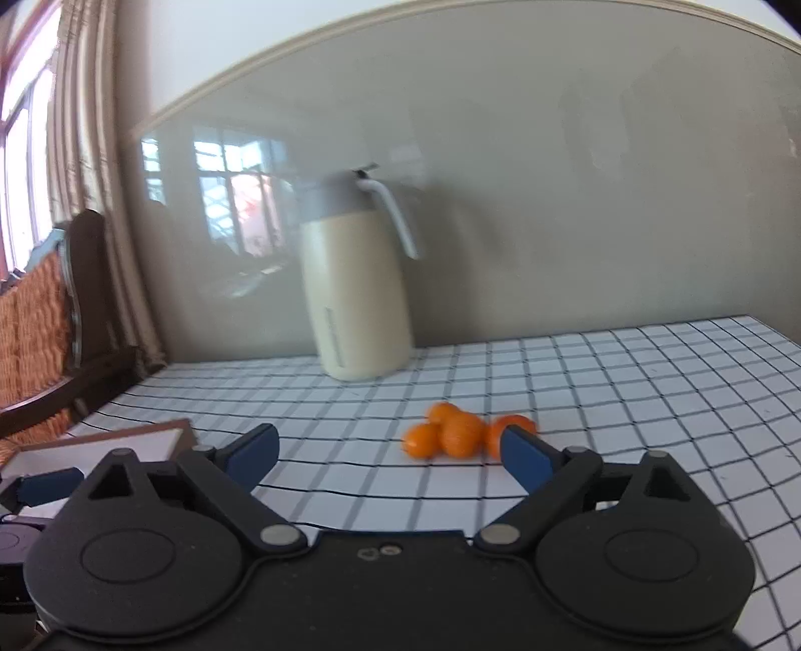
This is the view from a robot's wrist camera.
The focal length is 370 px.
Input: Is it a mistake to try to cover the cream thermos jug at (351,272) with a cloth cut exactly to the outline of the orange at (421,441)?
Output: Yes
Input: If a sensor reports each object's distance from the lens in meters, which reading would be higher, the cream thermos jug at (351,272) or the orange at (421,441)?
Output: The cream thermos jug
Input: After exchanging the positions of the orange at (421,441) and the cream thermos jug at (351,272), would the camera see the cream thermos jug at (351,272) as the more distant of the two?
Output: No
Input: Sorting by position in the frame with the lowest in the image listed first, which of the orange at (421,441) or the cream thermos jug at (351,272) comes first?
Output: The orange
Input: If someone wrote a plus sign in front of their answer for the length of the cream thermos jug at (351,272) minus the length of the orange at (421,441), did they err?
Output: No
